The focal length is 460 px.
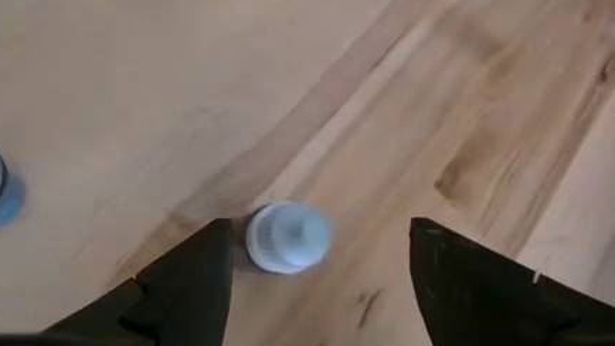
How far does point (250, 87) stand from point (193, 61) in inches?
0.78

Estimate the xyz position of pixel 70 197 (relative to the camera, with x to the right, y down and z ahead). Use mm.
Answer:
(-66, 7, 123)

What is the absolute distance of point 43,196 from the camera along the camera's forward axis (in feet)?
0.40

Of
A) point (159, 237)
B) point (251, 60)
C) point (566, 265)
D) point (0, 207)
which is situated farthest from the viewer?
point (566, 265)

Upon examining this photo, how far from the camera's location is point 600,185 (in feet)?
0.66

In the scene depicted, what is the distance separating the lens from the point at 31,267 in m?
0.12

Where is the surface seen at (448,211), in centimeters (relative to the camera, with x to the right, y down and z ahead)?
(5.1, 1.4, 16.9)

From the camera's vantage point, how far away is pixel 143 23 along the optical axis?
140 mm

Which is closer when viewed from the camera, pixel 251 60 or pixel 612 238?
pixel 251 60

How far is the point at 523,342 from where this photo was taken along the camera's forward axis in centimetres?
6.7

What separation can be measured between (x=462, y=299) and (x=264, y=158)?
0.265 ft

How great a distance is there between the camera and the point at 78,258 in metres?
0.12

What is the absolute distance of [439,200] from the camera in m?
0.17

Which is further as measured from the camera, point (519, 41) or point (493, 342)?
point (519, 41)

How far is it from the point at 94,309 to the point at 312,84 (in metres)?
0.11

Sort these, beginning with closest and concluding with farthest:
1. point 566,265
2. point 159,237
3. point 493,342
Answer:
point 493,342 < point 159,237 < point 566,265

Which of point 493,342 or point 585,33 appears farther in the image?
point 585,33

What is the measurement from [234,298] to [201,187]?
34 millimetres

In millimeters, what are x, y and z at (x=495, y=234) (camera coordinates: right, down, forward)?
(69, 23, 175)

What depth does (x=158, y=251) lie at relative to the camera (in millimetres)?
130

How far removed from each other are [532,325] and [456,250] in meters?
0.02

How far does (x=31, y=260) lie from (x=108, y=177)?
0.095ft

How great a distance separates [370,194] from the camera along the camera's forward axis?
0.16 meters
